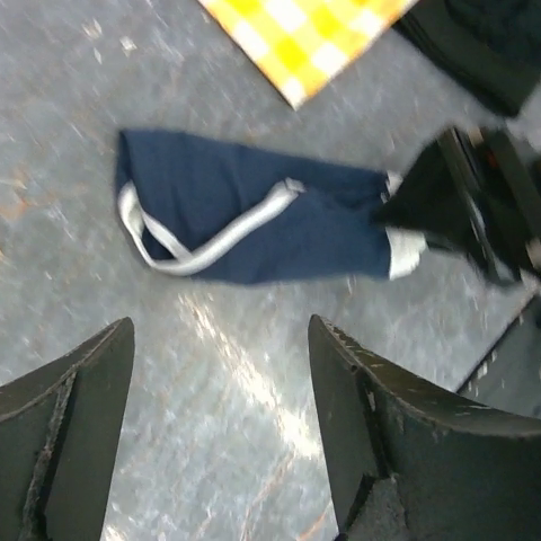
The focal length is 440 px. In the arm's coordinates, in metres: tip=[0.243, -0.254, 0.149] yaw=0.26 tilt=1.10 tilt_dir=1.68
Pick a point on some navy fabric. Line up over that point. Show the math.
Navy fabric: at (197, 183)
Going straight down, the gripper lands at: (159, 343)
Gap right in the image ≈ 0.020 m
Gap up in the image ≈ 0.103 m
Image right, in the arm's axes = (cos(yaw), sin(yaw)) = (cos(0.26), sin(0.26)) = (0.966, 0.257)
Image up, in the arm's axes = (-sin(yaw), cos(yaw)) = (-0.257, 0.966)
Move = gap right * image right + gap up * image up = 0.020 * (0.966, 0.257) + 0.103 * (-0.257, 0.966) = (-0.007, 0.105) m
New position = tip + move = (0.243, -0.254) + (-0.007, 0.105) = (0.236, -0.149) m
Length of the move = sqrt((-0.007)^2 + 0.105^2) = 0.105 m
Lined up before moving (within 0.02 m)? 0.105 >= 0.02, so no
